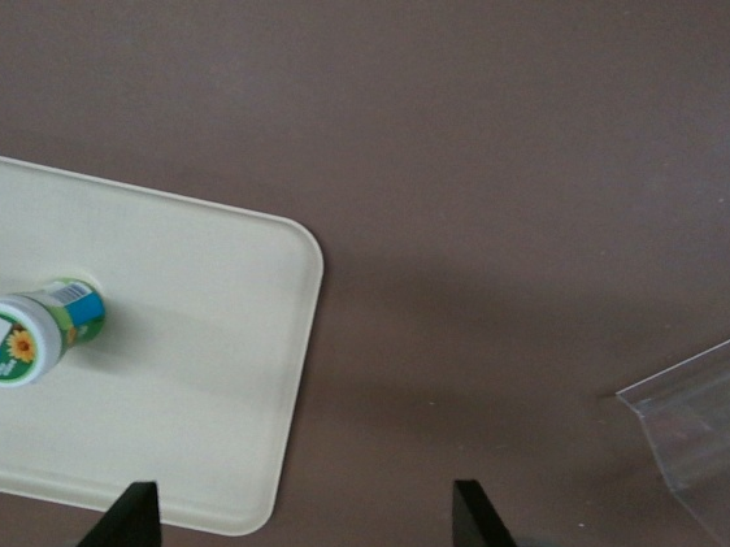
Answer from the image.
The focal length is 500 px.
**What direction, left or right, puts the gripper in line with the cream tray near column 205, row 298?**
Left, no doubt.

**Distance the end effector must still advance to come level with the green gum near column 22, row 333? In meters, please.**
Something like 0.143 m.

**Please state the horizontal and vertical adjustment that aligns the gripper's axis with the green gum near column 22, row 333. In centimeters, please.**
The sideways and vertical offset from the gripper's axis to the green gum near column 22, row 333 is 18.0 cm to the left and 2.3 cm up.

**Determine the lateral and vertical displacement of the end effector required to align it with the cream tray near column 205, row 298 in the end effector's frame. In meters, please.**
The gripper should go 0.092 m to the left and 0.036 m up.

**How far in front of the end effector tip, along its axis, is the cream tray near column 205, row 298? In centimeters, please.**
The cream tray near column 205, row 298 is 22.5 cm ahead.

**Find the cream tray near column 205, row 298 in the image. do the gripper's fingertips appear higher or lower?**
The gripper's fingertips are lower in the image.

